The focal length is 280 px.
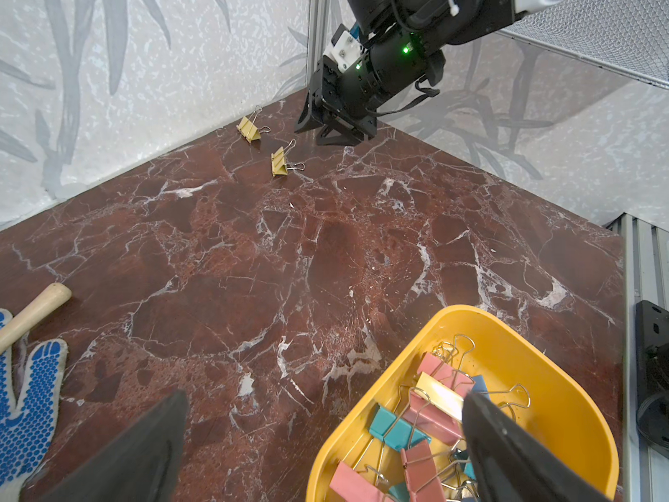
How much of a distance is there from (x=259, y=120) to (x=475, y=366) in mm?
552

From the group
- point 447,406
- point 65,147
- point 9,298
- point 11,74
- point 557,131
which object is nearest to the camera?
point 447,406

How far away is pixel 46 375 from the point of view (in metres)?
0.253

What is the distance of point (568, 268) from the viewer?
1.466 ft

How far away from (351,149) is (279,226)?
0.245 meters

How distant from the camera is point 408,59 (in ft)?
0.967

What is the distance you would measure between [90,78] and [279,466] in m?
0.514

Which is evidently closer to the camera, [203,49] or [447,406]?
[447,406]

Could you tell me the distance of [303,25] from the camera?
65.0 cm

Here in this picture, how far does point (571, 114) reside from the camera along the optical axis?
521 millimetres

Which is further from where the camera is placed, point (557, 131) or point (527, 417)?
point (557, 131)

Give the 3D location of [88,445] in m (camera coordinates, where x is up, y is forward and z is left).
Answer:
(-0.156, 0.233, 0.212)

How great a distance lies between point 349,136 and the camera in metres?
0.395

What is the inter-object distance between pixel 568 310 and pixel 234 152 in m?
0.566

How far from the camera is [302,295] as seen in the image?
351mm

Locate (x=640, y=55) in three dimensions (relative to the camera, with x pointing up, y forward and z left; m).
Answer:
(0.254, 0.408, -0.423)

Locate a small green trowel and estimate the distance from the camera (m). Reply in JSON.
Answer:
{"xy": [8, 330], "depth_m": 0.258}

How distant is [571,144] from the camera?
0.544 meters
